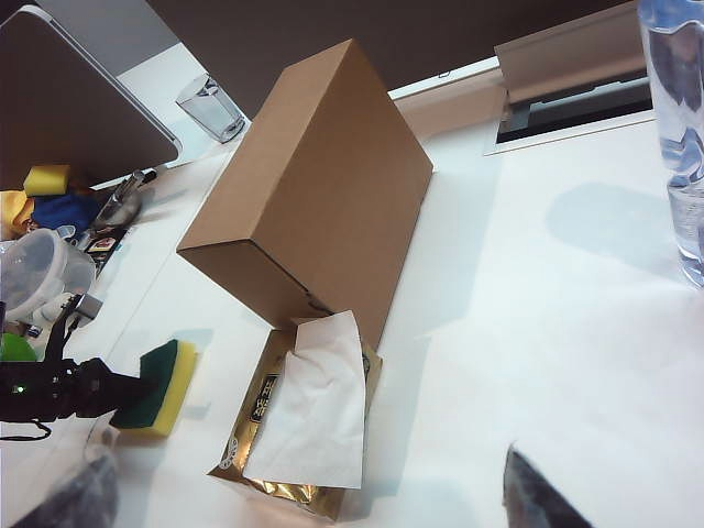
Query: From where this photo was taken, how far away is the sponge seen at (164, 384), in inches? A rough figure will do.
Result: Estimated at 22 in.
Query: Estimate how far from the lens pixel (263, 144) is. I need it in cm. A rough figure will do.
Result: 43 cm, roughly.
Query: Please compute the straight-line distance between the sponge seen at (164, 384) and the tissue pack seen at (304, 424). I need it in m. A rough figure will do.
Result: Roughly 0.24 m.
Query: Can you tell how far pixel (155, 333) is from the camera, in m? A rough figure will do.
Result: It's 0.68 m away.
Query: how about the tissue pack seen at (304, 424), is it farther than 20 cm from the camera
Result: Yes
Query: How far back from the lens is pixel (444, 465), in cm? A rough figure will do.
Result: It's roughly 36 cm from the lens.
